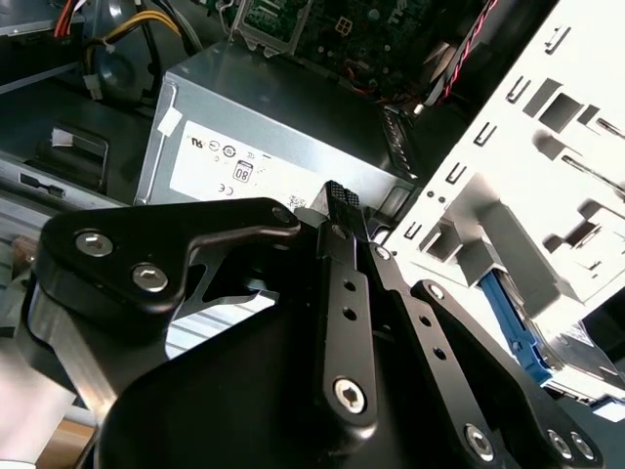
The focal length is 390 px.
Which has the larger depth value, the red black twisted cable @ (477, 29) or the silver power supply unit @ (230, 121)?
silver power supply unit

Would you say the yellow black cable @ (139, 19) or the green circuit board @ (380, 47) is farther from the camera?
green circuit board

